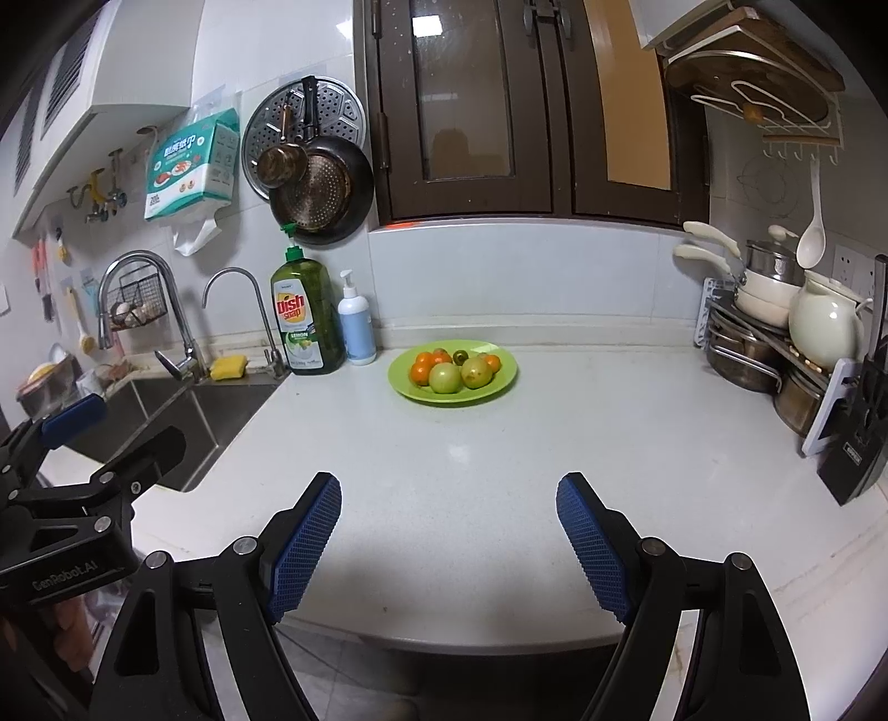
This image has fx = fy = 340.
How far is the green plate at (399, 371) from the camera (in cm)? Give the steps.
Real size ~ 22.1 cm
Edge pixels: (388, 376), (517, 367)
Size in the image = sqrt((517 - 388)**2 + (376 - 367)**2) = 129 px
Depth = focal length * real size / size in the image = 340 * 22.1 / 129 = 58.2 cm
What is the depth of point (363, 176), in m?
0.537
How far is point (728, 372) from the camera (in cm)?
50.7
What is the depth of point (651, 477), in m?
0.352
